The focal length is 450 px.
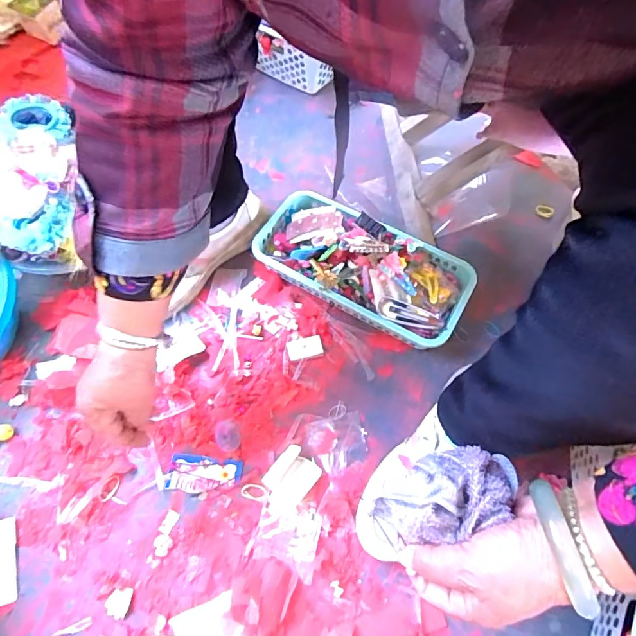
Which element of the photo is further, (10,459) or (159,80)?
(10,459)

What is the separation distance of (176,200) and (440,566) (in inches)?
12.06

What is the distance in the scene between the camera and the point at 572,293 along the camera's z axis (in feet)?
0.688

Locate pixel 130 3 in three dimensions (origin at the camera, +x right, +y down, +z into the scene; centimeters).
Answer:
(-9.2, -15.5, 22.2)

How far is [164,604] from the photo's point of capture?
1.449 ft

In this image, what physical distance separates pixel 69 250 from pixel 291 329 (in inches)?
10.68

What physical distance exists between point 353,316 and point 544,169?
0.388 m

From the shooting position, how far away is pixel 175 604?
441 millimetres

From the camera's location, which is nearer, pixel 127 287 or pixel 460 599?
pixel 460 599

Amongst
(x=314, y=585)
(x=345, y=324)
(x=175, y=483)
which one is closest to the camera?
(x=314, y=585)

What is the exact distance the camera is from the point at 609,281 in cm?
18.4

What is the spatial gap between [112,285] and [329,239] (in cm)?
28.5

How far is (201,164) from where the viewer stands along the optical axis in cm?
33.3

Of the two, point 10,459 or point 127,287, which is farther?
point 10,459

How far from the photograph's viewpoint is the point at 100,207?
1.057ft

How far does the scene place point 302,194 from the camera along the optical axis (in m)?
0.596

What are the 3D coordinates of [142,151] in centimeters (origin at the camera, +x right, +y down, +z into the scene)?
(-11.8, -11.3, 30.4)

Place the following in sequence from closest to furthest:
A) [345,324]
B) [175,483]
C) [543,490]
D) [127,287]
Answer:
[543,490] < [127,287] < [175,483] < [345,324]

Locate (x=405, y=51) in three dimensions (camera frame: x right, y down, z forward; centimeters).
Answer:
(3.6, -11.1, 18.7)

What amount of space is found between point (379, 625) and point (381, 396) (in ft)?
0.744

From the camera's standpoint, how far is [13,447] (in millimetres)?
508

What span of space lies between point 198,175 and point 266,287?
0.854 ft

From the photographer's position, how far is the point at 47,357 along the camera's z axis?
0.559 metres
